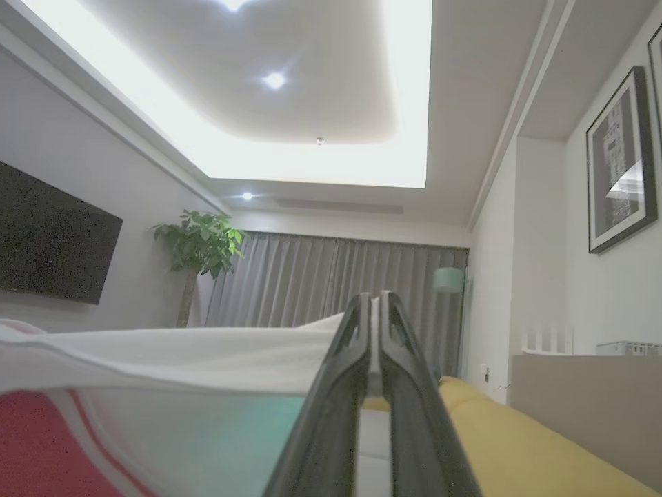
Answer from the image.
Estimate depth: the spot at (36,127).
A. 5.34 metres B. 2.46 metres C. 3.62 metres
B. 2.46 metres
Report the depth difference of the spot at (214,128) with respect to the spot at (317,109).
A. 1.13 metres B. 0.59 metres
B. 0.59 metres
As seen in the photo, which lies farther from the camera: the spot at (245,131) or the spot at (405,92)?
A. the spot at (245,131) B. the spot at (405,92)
A. the spot at (245,131)
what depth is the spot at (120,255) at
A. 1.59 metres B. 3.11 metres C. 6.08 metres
B. 3.11 metres
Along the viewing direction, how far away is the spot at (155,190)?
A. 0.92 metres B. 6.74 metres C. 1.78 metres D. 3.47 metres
D. 3.47 metres
